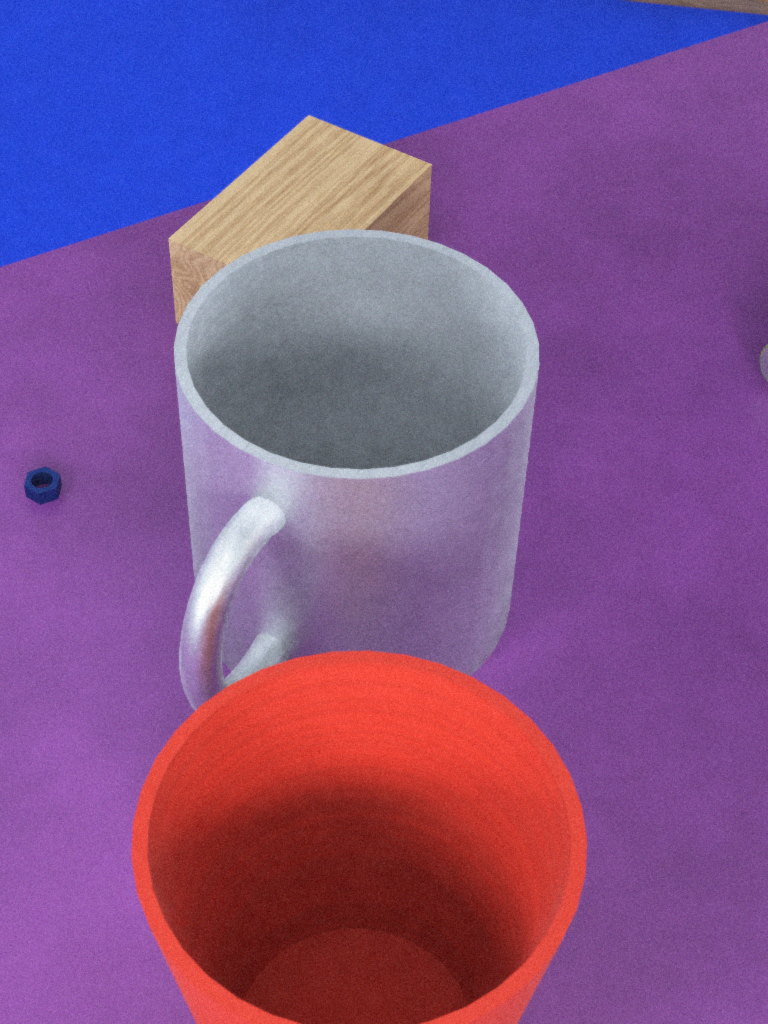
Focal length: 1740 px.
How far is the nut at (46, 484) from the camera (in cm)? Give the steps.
True span ≈ 1.0 cm
Endpoints: (25, 491), (60, 480)
Apparent span = √((60 − 25)² + (491 − 480)²) = 37 px
Depth = focal length × true span / apparent span = 1740 × 1.0 / 37 = 47.0 cm
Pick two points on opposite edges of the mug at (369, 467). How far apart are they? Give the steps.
True span ≈ 8.5 cm
Endpoints: (185, 471), (526, 465)
Apparent span = √((526 − 185)² + (471 − 465)²) = 341 px
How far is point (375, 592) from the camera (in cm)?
42.4
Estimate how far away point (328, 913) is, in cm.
41.2
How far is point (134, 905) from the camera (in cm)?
42.4
